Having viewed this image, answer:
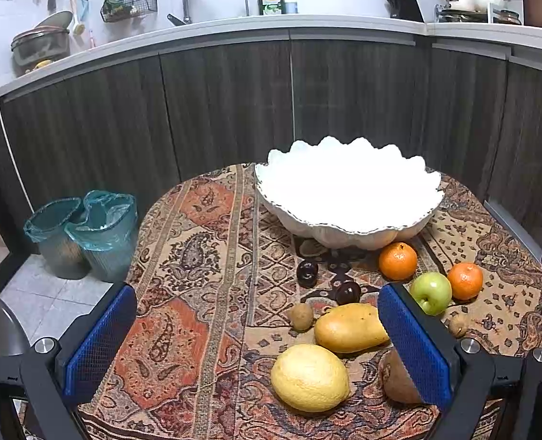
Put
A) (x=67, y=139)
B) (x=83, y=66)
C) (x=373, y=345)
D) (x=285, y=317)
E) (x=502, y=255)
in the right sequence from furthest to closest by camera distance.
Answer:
(x=67, y=139) → (x=83, y=66) → (x=502, y=255) → (x=285, y=317) → (x=373, y=345)

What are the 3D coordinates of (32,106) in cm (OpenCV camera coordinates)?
(-93.0, -42.9, 80.0)

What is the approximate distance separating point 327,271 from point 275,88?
646mm

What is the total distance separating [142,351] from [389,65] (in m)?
0.920

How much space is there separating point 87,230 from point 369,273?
91.4cm

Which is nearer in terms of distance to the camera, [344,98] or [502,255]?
[502,255]

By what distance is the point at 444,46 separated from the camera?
0.607 m

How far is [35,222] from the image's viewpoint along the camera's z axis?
35.91 inches

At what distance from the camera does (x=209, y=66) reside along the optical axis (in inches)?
30.28

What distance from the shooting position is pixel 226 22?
67.9cm

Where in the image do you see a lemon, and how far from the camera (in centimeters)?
(309, 376), 18.8 centimeters

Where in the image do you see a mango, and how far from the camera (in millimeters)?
(349, 327), 238 millimeters

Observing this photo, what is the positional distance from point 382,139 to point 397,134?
0.053 metres

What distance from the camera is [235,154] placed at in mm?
929

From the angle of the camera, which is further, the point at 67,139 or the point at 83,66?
the point at 67,139

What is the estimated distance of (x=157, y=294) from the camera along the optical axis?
0.317m

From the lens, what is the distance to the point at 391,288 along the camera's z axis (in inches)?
4.14

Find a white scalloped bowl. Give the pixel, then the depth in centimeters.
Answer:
(349,190), 48.8 centimeters

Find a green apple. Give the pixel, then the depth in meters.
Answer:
[431, 292], 0.255 meters

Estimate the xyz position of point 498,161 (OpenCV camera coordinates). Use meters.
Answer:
(0.509, -0.118, 0.497)

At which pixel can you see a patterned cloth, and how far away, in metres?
[208,277], 0.341 metres

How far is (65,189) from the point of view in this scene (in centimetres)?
101.6
